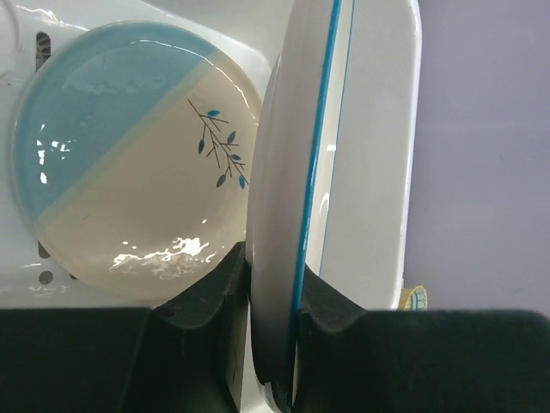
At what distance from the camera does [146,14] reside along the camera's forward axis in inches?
9.34

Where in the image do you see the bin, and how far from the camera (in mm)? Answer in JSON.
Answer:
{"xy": [379, 128], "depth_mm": 280}

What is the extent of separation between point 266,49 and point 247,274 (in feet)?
0.879

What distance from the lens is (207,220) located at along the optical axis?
291 millimetres

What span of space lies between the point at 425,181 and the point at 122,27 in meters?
0.628

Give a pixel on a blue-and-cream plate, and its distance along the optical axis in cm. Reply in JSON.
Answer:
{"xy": [128, 164], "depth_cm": 24.2}

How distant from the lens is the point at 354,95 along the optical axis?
0.292 meters

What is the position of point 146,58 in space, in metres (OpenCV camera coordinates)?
(-0.088, -0.109, 0.241)

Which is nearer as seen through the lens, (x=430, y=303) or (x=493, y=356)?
(x=493, y=356)

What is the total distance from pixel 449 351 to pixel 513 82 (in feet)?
2.275

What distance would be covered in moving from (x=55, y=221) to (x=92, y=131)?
6.4 centimetres

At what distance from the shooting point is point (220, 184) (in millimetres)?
297

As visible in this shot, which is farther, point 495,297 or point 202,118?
point 495,297

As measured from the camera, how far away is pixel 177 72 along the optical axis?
25.8cm

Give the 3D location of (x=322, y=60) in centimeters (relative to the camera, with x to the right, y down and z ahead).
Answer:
(1.4, -3.8, 8.6)

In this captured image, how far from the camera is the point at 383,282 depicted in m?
0.280

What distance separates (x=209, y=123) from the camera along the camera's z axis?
0.926ft

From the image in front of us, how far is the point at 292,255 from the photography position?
0.090m

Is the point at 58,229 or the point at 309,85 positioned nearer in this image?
the point at 309,85
